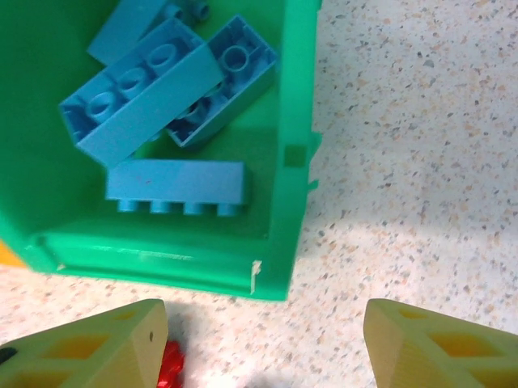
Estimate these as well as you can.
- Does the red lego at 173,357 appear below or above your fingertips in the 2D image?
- Below
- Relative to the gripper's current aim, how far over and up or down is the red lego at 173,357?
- Left 0.046 meters, down 0.074 meters
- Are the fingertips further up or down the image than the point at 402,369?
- Up
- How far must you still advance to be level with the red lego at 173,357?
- 0.040 meters
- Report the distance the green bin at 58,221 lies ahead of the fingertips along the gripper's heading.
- 0.055 meters
